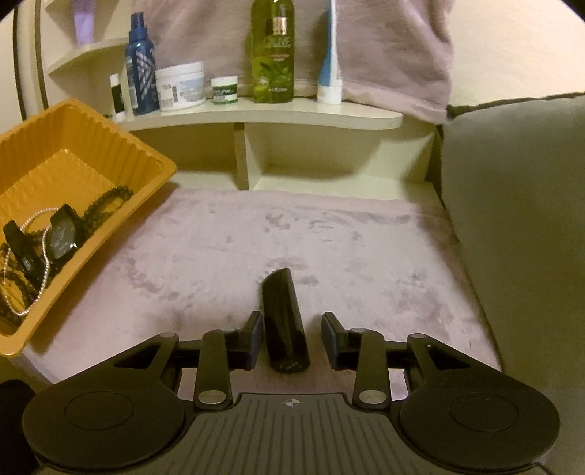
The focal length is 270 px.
> If I'm looking through this camera, how far away is the shelf near [256, 117]?
248mm.
> Point [204, 305] is how far from the camera?
185mm.
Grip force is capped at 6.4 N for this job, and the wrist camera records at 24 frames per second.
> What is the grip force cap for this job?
The grip force is capped at 6.4 N.
> Which is the closer of the two, the black tube-like case near [283, 322] or point [207, 23]?
The black tube-like case near [283, 322].
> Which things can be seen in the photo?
In view are a black gripper, a small black tube-like object, an orange bowl with black items and a beaded string, a cream shelf, bottles, small jars, mauve cloth and a grey padded-looking object.
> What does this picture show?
A black two-fingered gripper reaches toward a small black tube-like object on a pale pinkish surface, with an orange bowl to the left and a cream shelf holding bottles and jars behind.
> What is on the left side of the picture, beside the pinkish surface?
It is an orange bowl holding some black items and a string of pale beads.
> So how far is the shelf near [256, 117] from point [204, 305]?
185mm.
